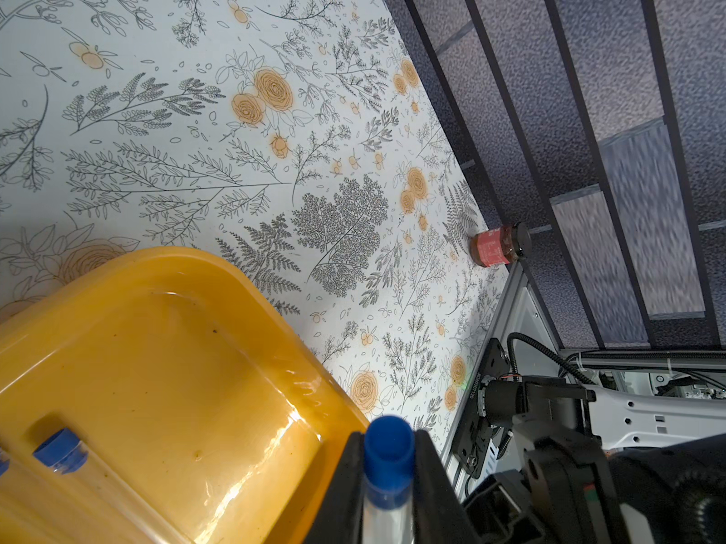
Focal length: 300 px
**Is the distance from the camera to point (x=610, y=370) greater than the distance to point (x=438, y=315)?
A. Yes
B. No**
A

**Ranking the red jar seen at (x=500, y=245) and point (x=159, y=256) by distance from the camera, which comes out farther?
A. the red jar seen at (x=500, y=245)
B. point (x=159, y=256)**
A

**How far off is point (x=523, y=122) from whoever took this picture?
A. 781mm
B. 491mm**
B

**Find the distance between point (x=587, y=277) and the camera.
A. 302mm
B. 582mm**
B

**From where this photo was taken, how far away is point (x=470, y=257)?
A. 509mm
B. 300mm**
A

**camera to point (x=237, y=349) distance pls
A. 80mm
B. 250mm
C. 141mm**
B

